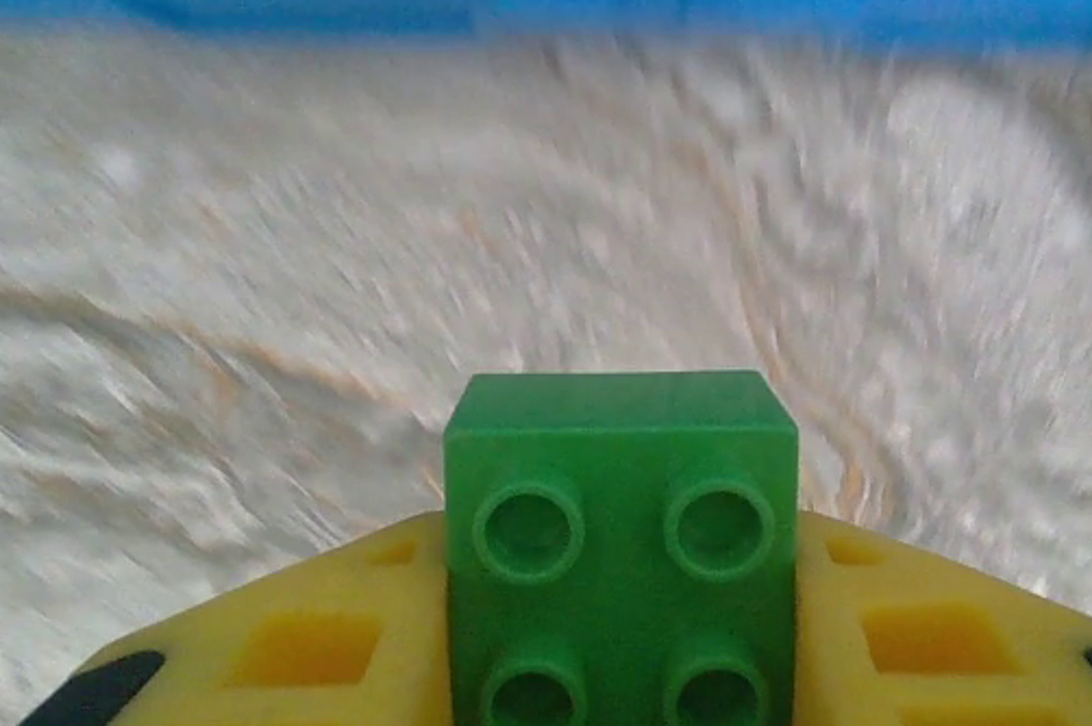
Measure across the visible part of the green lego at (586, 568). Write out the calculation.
Real span ≈ 3.0 cm
Edge pixels: (449, 568), (792, 568)
Span in pixels = 792 - 449 = 343 px
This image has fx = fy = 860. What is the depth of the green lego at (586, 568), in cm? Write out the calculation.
Distance = focal length × real span / span in pixels = 860 × 3.0 / 343 = 7.5 cm
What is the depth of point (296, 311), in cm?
22.6
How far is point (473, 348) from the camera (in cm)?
23.0
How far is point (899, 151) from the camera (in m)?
0.239
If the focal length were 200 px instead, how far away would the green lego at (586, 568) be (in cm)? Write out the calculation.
Distance = focal length × real span / span in pixels = 200 × 3.0 / 343 = 1.7 cm
